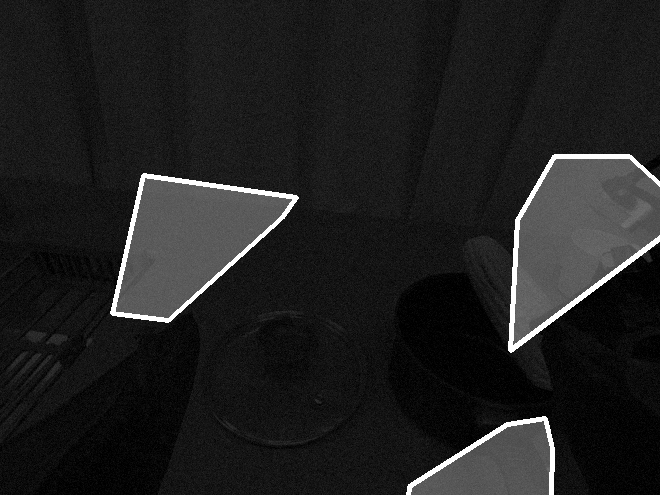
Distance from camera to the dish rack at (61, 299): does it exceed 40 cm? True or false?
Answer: true
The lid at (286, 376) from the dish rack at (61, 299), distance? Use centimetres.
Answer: 41.2 cm
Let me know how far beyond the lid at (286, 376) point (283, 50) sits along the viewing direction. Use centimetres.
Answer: 16.9 cm
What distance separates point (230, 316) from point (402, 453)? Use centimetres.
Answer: 25.2 cm
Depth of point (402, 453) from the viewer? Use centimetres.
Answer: 36.3 cm
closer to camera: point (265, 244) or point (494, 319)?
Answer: point (494, 319)
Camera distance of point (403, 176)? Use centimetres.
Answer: 68.0 cm
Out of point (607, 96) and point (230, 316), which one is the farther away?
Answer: point (607, 96)
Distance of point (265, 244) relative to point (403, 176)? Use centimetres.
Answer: 25.2 cm
